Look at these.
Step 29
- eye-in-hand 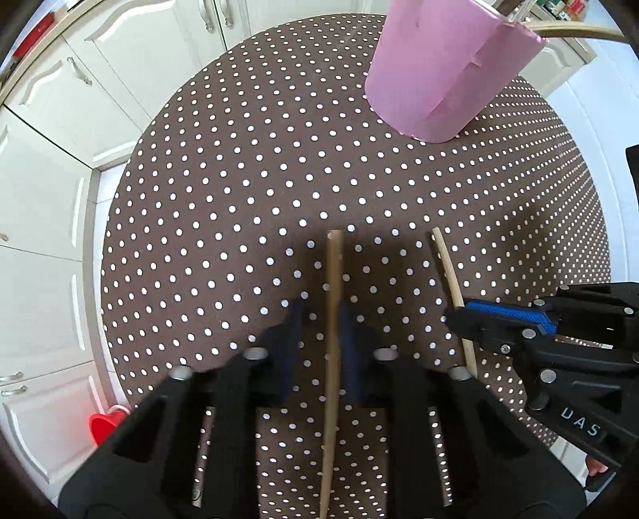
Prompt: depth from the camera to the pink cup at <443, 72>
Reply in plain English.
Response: Looking through the camera, the pink cup at <443, 72> is about 7.7 centimeters away.

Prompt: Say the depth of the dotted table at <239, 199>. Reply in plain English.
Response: The dotted table at <239, 199> sits 11.5 centimeters from the camera.

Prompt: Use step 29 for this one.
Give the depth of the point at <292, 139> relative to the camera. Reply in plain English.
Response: The distance between the lens and the point at <292, 139> is 12.1 centimeters.

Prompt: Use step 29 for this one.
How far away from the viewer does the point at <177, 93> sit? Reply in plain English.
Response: In camera coordinates, the point at <177, 93> has a depth of 12.2 centimeters.

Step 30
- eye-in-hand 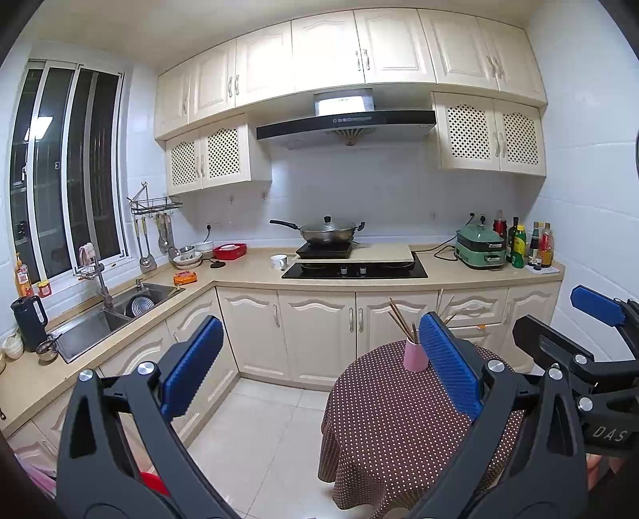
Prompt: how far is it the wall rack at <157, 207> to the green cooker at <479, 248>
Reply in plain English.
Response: As the crow flies, the wall rack at <157, 207> to the green cooker at <479, 248> is 203.3 centimeters.

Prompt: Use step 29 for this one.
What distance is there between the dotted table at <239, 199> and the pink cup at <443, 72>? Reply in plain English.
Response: The estimated distance from the pink cup at <443, 72> to the dotted table at <239, 199> is 11.3 centimeters.

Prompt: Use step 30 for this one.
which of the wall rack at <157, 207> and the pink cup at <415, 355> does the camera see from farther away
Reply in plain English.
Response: For the wall rack at <157, 207> versus the pink cup at <415, 355>, the deeper object is the wall rack.

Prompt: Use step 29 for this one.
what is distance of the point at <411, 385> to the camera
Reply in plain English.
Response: The depth of the point at <411, 385> is 6.0 centimeters.

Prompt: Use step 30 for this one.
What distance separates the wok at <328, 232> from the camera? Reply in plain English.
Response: The depth at the wok at <328, 232> is 130.7 centimeters.

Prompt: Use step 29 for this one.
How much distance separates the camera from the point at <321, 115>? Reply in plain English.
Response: The z-distance from the camera to the point at <321, 115> is 12.5 centimeters.

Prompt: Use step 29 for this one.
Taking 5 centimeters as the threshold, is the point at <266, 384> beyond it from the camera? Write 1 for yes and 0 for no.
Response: 1

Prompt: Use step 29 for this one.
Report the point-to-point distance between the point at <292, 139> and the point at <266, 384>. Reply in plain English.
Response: Measured point to point, the point at <292, 139> and the point at <266, 384> are 11.4 centimeters apart.

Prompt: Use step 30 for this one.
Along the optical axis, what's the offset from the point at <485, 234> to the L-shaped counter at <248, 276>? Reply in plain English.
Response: Behind the point at <485, 234>, at a greater camera distance, sits the L-shaped counter at <248, 276>, by 24.1 centimeters.

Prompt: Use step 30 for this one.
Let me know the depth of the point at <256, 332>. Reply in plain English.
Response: Measured from the camera, the point at <256, 332> is 134.0 centimeters away.

